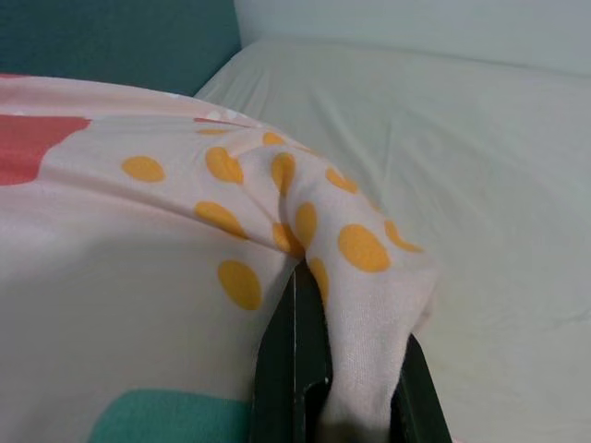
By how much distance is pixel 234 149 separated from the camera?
0.12 m

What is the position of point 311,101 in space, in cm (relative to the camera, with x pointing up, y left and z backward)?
(20.3, -3.0, -64.5)

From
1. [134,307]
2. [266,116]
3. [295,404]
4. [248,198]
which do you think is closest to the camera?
[295,404]

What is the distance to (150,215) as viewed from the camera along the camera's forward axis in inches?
4.00

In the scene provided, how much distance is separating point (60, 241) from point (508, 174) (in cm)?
55.3

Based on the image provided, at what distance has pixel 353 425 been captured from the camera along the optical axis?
2.39 inches

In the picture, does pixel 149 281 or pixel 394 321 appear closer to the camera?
pixel 394 321

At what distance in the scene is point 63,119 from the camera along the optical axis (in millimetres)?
126

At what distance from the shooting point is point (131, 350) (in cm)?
7.8

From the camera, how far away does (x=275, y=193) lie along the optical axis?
0.11 meters

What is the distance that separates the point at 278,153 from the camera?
119 millimetres

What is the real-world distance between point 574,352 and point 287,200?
15.19 inches

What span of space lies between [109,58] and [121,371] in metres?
0.53

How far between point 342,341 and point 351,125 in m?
0.56

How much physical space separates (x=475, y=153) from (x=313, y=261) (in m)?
0.54

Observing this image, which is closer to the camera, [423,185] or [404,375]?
[404,375]

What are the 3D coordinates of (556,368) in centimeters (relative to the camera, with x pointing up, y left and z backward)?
(-13.8, -24.2, -34.5)

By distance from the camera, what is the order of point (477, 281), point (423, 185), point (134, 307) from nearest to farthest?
point (134, 307)
point (477, 281)
point (423, 185)

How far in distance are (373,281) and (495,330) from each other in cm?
36.2

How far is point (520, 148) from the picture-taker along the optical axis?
1.796 feet

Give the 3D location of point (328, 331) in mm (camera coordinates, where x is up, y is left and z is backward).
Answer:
(-21, -6, -71)

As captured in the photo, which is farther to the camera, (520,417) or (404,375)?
(520,417)

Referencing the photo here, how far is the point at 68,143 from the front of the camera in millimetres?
107
